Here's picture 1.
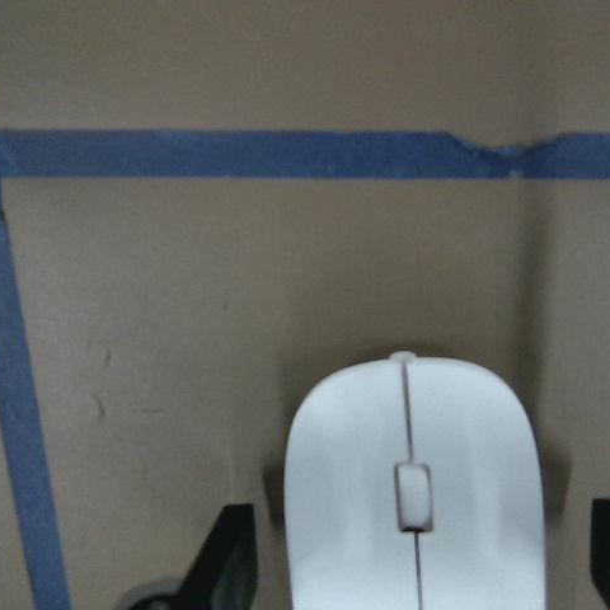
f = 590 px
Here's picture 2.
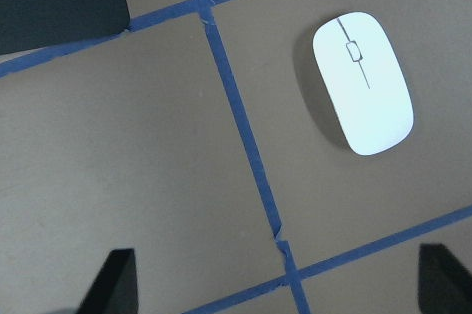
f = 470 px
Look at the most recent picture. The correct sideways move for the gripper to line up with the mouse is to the right.
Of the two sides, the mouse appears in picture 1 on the right.
